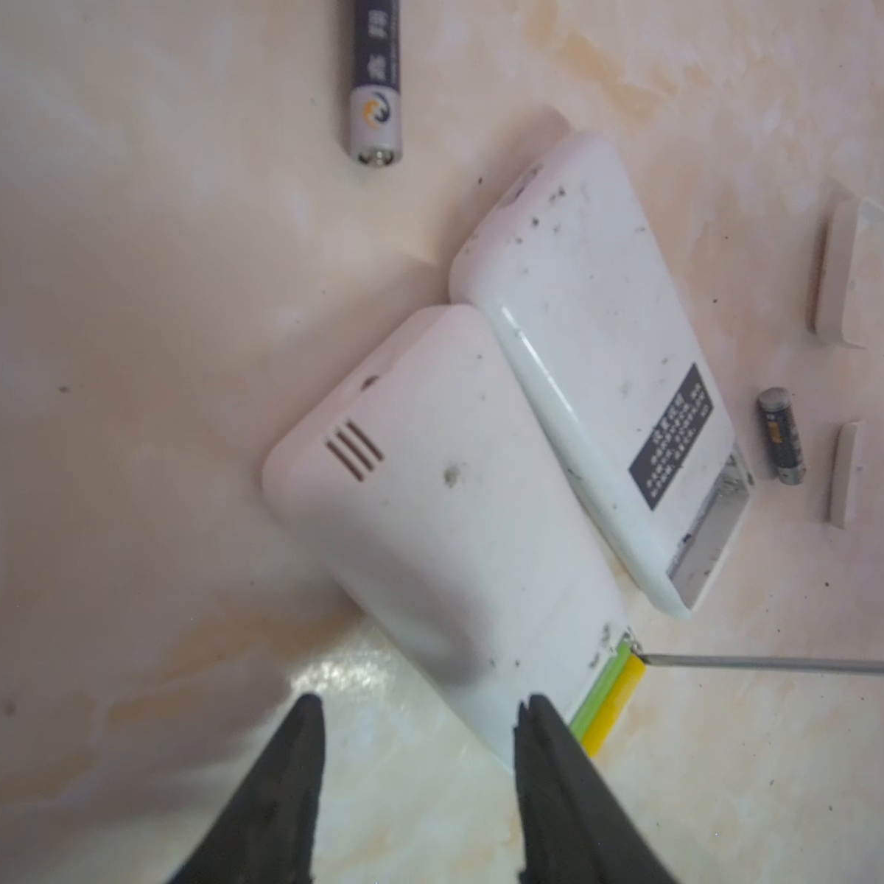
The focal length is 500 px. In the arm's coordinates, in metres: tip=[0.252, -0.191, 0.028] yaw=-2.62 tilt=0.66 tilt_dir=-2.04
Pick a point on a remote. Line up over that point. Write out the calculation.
Remote: pixel (443, 520)
Where the gripper would land: (362, 672)
Offset right in the picture ≈ 0.007 m
Offset up in the picture ≈ 0.036 m
Picture right, in the arm's axes = (cos(yaw), sin(yaw)) = (cos(-2.62), sin(-2.62)) = (-0.867, -0.498)
Picture up, in the arm's axes = (-sin(yaw), cos(yaw)) = (0.498, -0.867)
Move = offset right × picture right + offset up × picture up = 0.007 × (-0.867, -0.498) + 0.036 × (0.498, -0.867) = (0.012, -0.035) m
Target = tip + move = (0.252, -0.191) + (0.012, -0.035) = (0.264, -0.226) m
Length of the move = √(0.012² + (-0.035)²) = 0.037 m
Already lined up (within 0.02 m)? 0.037 ≥ 0.02, so no
